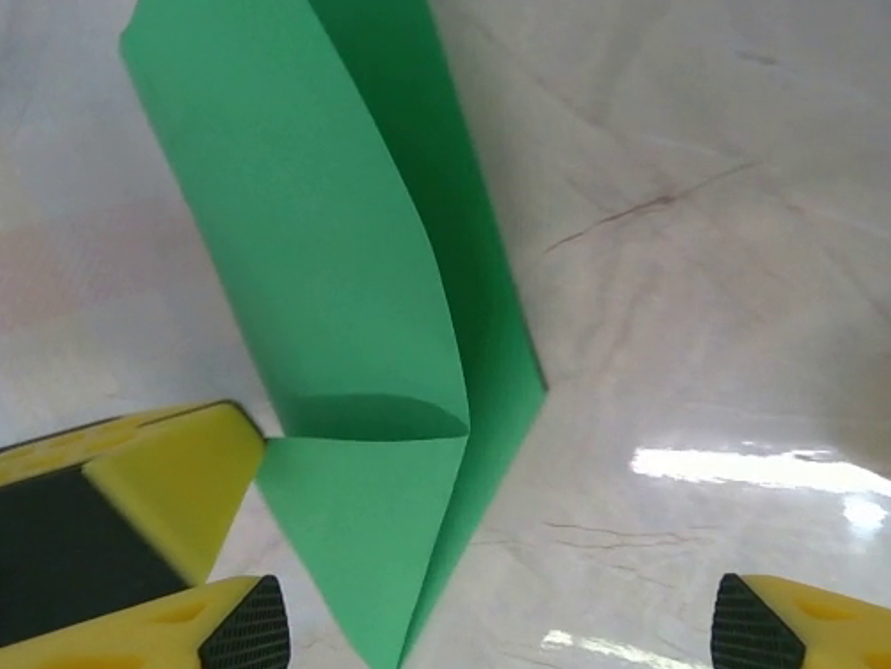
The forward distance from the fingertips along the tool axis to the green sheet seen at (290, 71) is 0.077 meters.
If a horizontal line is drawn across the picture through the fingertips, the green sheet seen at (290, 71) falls above it.
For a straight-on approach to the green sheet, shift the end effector 0.040 meters to the left and 0.061 meters up.
